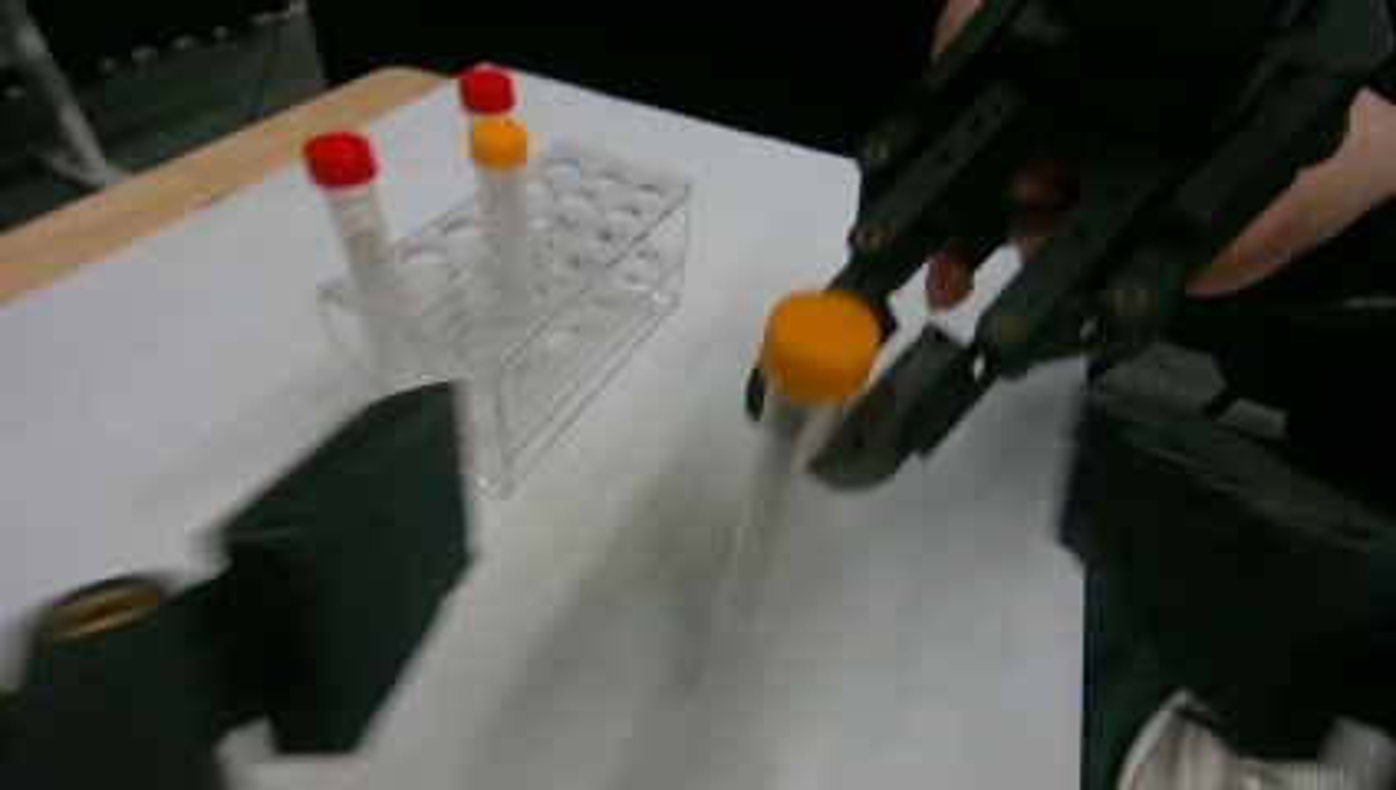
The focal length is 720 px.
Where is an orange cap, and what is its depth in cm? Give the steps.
Location: (821, 340)
Edges: (762, 347), (877, 347)
Size in pixels = 877 − 762 = 115 px
Physical size ≈ 2.1 cm
Distance from the camera = focal length × physical size ÷ size in pixels = 720 × 2.1 ÷ 115 = 13.1 cm
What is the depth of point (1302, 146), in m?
0.132
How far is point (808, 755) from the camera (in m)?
0.228
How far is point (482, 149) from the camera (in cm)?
25.5
